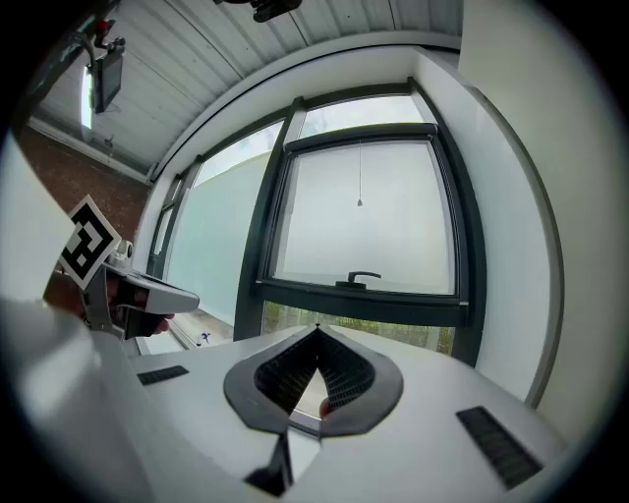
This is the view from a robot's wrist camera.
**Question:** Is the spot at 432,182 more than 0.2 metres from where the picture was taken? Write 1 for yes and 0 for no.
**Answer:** 1

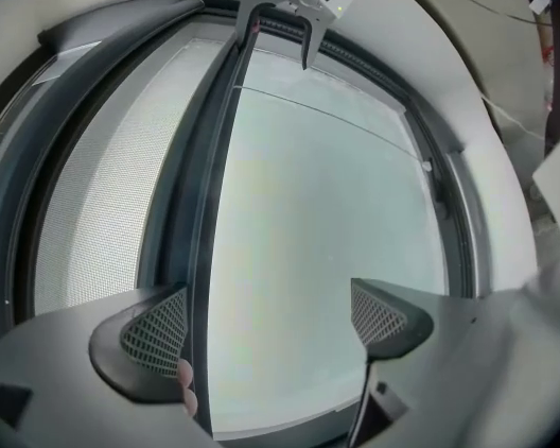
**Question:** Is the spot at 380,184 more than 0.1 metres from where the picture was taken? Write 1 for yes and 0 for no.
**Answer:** 1

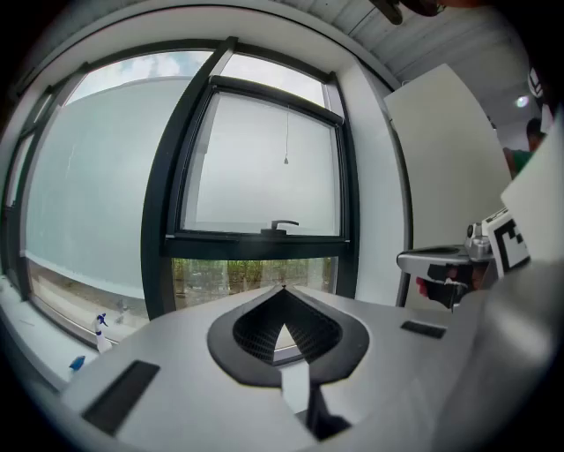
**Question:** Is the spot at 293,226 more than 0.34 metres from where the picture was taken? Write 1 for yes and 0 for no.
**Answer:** 1

